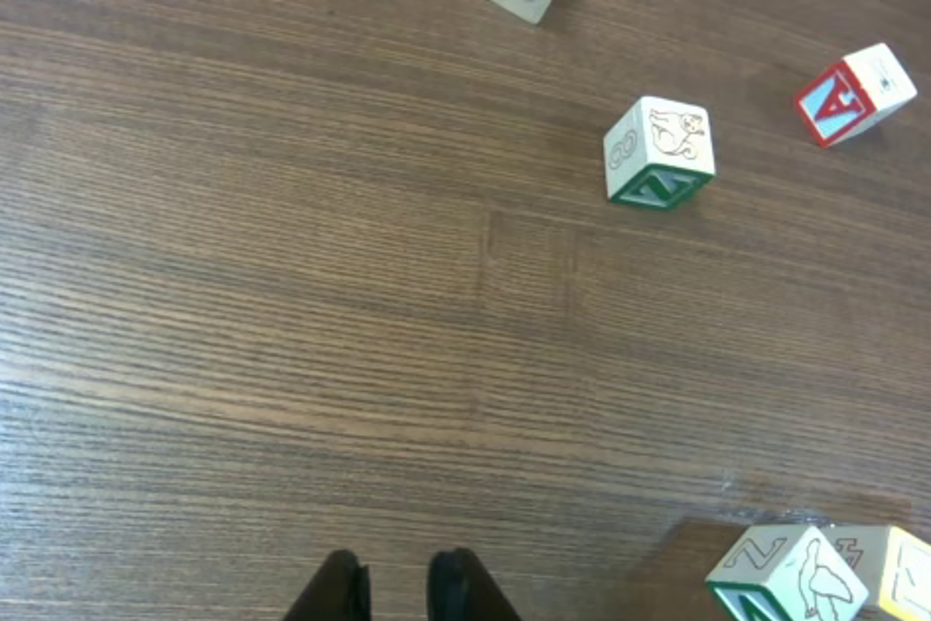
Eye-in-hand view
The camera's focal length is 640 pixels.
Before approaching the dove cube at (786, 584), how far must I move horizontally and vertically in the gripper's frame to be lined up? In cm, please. It's 12.1 centimetres right and 8.1 centimetres down in the gripper's frame.
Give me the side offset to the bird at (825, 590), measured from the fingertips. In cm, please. For the bird at (825, 590): 13.5 centimetres right.
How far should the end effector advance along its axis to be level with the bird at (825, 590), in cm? I'd say 8.0 centimetres.
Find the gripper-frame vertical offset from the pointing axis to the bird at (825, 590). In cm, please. The TCP, moving up or down in gripper coordinates to center on the bird at (825, 590), needs to go 8.5 centimetres down.
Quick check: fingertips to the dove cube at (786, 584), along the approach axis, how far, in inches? 3.1 inches in the pointing direction.
